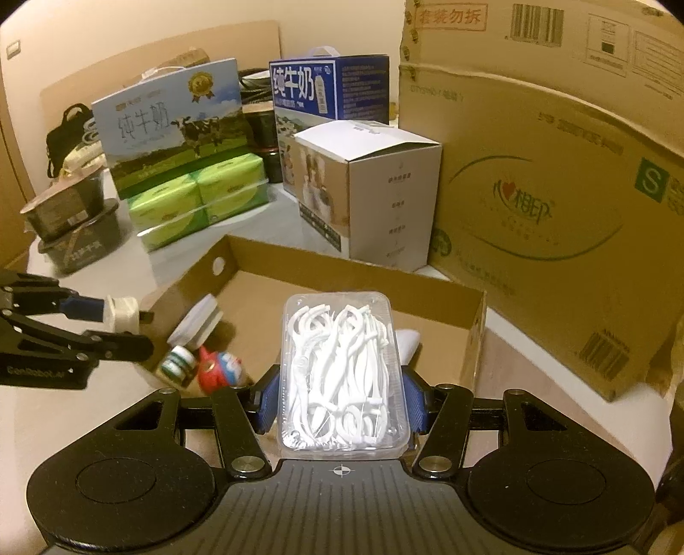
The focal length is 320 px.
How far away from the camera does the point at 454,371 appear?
318 millimetres

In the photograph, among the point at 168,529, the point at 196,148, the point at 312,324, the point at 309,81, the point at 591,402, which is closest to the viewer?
the point at 168,529

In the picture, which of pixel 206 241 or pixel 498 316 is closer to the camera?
pixel 498 316

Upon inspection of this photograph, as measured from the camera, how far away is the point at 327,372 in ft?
0.417

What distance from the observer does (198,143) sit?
19.61 inches

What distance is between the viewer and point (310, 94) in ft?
1.331

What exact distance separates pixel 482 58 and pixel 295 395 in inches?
13.24

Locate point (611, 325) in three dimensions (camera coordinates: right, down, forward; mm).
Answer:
(271, 30, 235)

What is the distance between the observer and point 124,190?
46.3 centimetres

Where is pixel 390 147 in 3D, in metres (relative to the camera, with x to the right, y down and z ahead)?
(0.049, -0.150, 0.295)

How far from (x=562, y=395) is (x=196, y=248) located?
22.60 inches

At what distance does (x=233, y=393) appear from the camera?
0.091 m

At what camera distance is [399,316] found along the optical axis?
37.5cm

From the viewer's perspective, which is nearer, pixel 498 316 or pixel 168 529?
pixel 168 529

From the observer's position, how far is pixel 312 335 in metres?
0.139

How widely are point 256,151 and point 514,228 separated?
0.525 m

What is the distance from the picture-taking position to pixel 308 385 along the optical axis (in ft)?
0.403

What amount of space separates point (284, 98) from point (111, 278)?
439 millimetres

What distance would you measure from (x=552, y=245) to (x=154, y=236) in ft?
1.926

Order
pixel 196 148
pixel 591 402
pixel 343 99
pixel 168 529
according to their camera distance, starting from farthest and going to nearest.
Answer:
pixel 196 148 → pixel 343 99 → pixel 591 402 → pixel 168 529

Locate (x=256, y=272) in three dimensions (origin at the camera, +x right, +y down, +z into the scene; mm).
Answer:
(-119, -33, 434)

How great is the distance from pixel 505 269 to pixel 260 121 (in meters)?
0.541

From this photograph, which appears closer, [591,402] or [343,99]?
[591,402]
